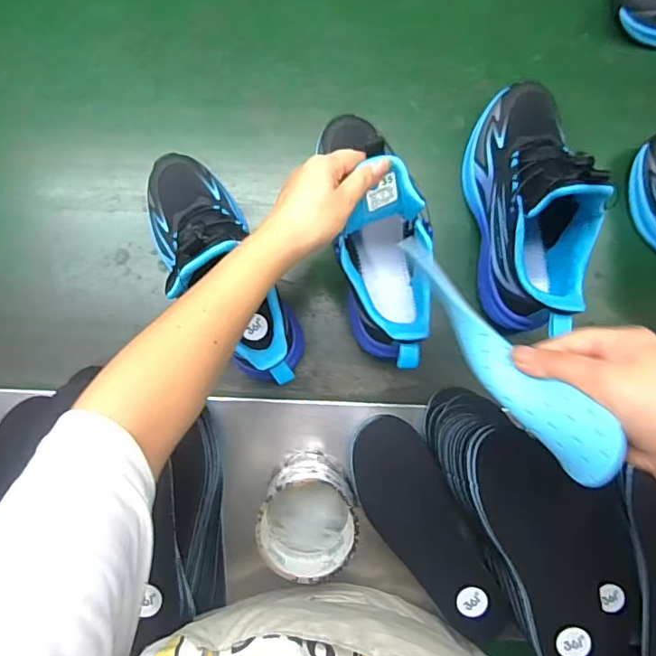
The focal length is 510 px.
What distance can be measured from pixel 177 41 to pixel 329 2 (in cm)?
16.8

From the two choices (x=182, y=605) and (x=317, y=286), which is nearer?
(x=182, y=605)

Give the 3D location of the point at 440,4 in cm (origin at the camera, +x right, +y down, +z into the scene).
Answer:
(12.1, -34.9, 58.0)

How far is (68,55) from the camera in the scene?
0.555m

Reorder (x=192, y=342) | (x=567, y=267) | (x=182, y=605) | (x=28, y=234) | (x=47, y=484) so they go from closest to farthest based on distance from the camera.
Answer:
(x=47, y=484)
(x=192, y=342)
(x=182, y=605)
(x=567, y=267)
(x=28, y=234)

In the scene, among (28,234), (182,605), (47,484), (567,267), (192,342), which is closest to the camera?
(47,484)

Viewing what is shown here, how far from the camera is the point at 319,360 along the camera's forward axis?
0.544 metres

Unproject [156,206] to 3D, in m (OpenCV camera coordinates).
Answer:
(-0.169, -0.119, 0.502)

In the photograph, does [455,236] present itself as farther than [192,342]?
Yes

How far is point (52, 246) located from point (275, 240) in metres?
0.319

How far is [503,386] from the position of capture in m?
0.315

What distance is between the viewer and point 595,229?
1.517ft

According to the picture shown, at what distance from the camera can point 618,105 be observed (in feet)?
1.905

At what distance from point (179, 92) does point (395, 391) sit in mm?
397

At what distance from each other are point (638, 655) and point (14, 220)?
786mm

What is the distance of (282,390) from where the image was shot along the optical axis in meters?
0.548

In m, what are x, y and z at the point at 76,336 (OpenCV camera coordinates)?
(-0.272, 0.010, 0.540)

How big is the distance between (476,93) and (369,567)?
52.4cm

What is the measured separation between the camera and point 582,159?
0.430 m

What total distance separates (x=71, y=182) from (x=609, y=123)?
1.915ft

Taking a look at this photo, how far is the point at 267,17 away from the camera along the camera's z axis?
1.853 feet

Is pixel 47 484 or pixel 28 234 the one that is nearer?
pixel 47 484

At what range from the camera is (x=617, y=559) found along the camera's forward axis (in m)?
0.514
